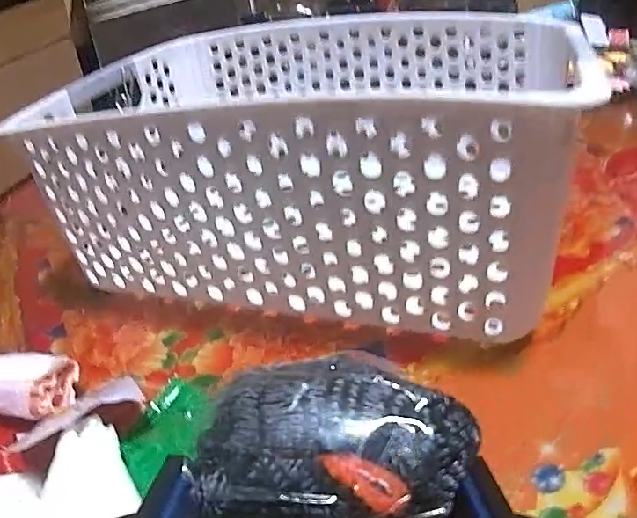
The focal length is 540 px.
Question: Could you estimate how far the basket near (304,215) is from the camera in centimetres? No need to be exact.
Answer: Around 22 centimetres.

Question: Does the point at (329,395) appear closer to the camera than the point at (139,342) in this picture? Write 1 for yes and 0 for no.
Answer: 1

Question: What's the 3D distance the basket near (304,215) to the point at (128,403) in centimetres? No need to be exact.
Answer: Around 10 centimetres.

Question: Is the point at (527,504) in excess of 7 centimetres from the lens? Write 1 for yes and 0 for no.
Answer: 1

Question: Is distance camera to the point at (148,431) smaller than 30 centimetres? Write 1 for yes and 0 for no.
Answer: 1

